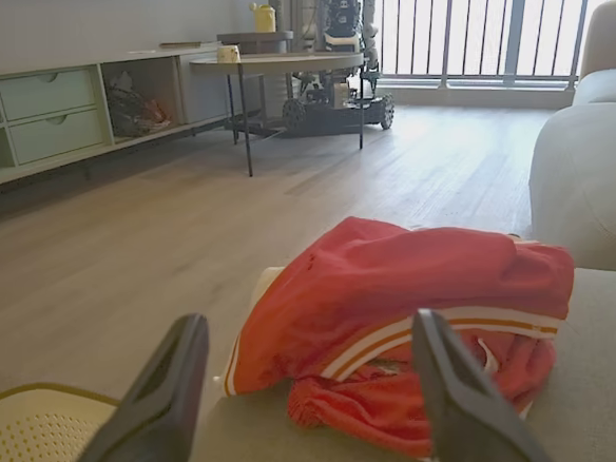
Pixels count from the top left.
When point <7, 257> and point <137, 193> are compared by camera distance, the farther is point <137, 193>.
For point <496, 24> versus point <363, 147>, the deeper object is point <496, 24>.
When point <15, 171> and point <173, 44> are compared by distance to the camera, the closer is point <15, 171>.
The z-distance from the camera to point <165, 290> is 1.25 metres.
